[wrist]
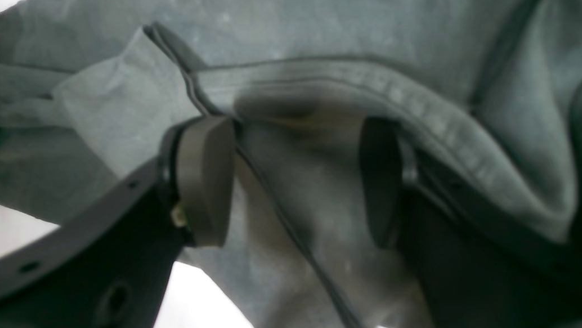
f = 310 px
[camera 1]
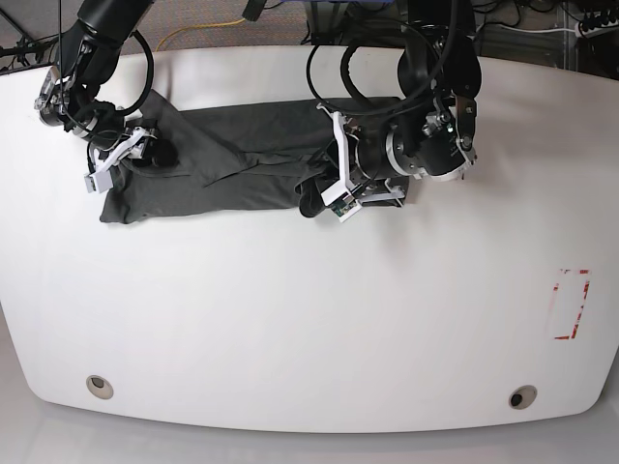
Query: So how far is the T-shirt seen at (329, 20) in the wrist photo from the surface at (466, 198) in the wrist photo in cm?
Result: Roughly 8.1 cm.
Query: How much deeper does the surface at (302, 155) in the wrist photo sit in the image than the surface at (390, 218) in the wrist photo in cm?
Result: Roughly 2.5 cm.
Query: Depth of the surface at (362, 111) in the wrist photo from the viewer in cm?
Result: Roughly 10.1 cm.
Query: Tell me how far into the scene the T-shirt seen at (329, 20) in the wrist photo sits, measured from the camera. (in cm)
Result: Roughly 11.6 cm.
